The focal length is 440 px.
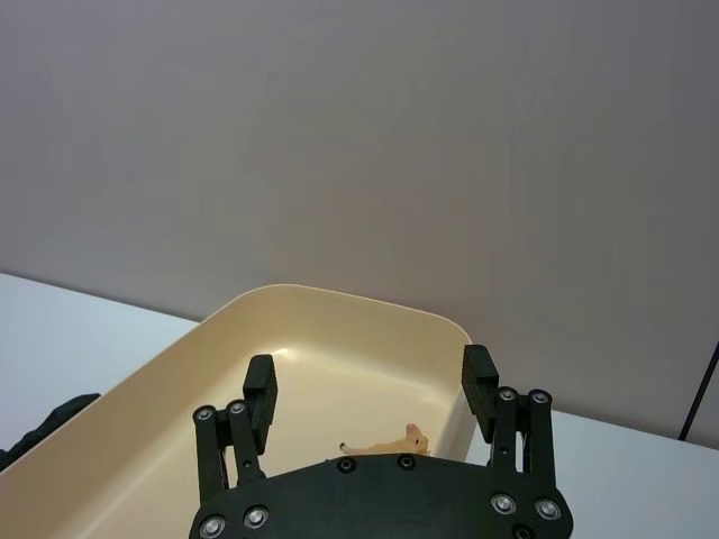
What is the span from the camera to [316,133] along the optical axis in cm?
35.9

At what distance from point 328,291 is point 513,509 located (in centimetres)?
34.7

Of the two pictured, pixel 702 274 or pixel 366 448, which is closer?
pixel 702 274

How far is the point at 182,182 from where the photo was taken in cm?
45.7

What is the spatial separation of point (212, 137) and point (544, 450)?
1.240ft

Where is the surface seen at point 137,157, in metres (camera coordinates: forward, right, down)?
(0.467, -0.235, -0.119)

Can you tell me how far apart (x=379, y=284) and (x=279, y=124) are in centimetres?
16.7

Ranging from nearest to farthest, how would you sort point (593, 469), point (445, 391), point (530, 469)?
1. point (530, 469)
2. point (593, 469)
3. point (445, 391)

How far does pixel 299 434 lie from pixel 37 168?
47.7cm

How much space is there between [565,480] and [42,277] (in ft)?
2.573

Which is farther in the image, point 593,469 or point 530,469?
point 593,469

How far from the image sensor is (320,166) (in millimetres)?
374

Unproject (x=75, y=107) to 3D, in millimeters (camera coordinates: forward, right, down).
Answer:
(466, -301, -174)

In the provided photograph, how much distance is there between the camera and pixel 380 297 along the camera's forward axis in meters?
0.422

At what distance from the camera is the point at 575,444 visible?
35.9 cm

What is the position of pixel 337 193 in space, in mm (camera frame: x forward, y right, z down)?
(381, -18, -66)

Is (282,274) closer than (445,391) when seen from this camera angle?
No

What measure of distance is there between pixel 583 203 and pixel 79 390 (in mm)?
531

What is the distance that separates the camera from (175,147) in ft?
1.430

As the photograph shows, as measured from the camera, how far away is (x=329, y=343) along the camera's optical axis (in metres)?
0.466

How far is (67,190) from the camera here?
1.814 ft

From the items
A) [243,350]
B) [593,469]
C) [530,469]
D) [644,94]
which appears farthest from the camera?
[243,350]

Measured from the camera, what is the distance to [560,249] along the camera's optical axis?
1.053 feet
